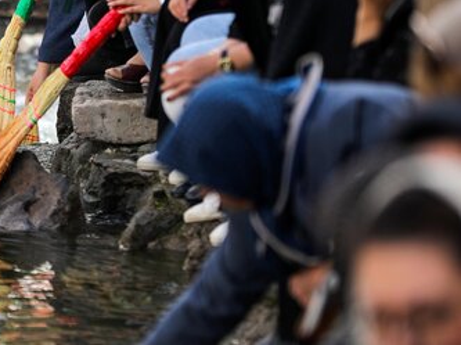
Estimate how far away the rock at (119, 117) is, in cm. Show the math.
Endpoints: (71, 104), (156, 124)
Real size ≈ 33.3 cm
Size in pixels = √((156 - 71)² + (124 - 104)²) = 87 px
Focal length ≈ 2780 px
Depth = focal length · real size / size in pixels = 2780 · 33.3 / 87 = 1064.1 cm
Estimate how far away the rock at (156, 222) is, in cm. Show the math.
Endpoints: (163, 186), (124, 250)
Real size ≈ 25.7 cm
Size in pixels = √((163 - 124)² + (250 - 186)²) = 75 px
Depth = focal length · real size / size in pixels = 2780 · 25.7 / 75 = 952.6 cm
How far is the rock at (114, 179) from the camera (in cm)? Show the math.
Endpoints: (81, 180), (156, 180)
Real size ≈ 28.0 cm
Size in pixels = 156 - 81 = 75 px
Depth = focal length · real size / size in pixels = 2780 · 28.0 / 75 = 1037.9 cm
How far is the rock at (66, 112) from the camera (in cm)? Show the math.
Endpoints: (70, 82), (62, 141)
Real size ≈ 26.0 cm
Size in pixels = √((70 - 62)² + (141 - 82)²) = 60 px
Depth = focal length · real size / size in pixels = 2780 · 26.0 / 60 = 1204.7 cm
